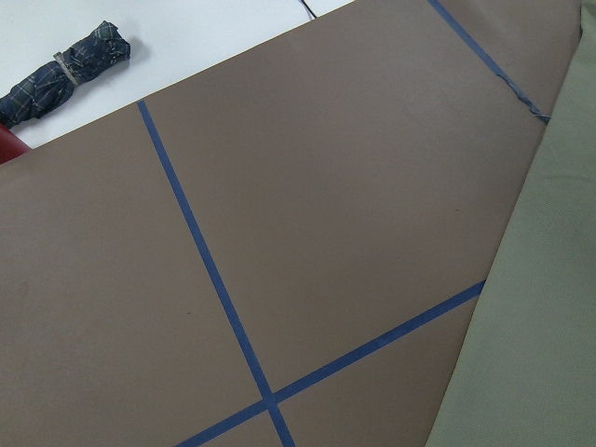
the point at (188, 299) depth value (meters): 0.445
the point at (453, 300) distance to camera (meters): 0.419
the point at (310, 289)/the point at (310, 33) closer to camera: point at (310, 289)
